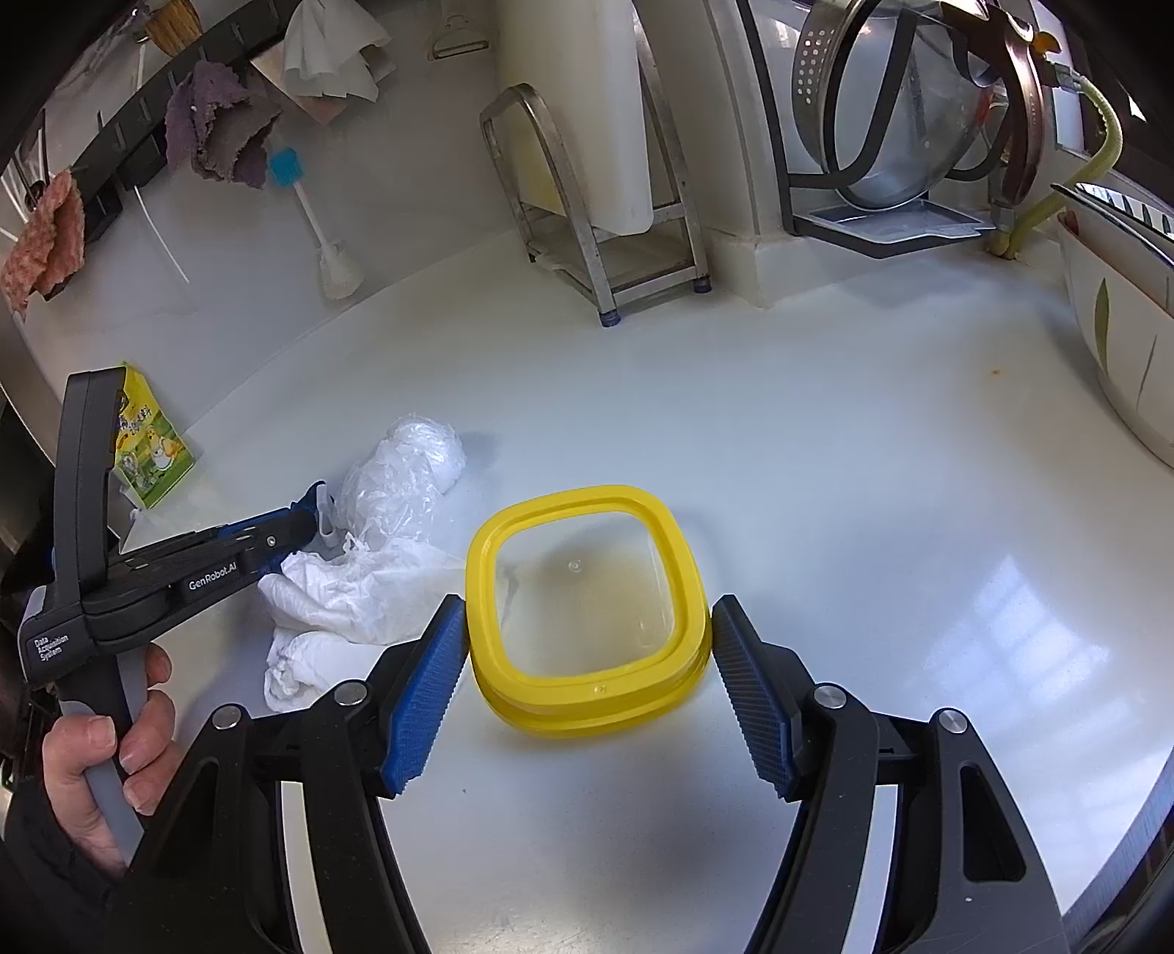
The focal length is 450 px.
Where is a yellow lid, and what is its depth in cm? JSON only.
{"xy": [609, 700], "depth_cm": 9.8}
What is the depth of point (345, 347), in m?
0.410
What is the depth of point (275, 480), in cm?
28.0
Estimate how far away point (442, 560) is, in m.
0.153
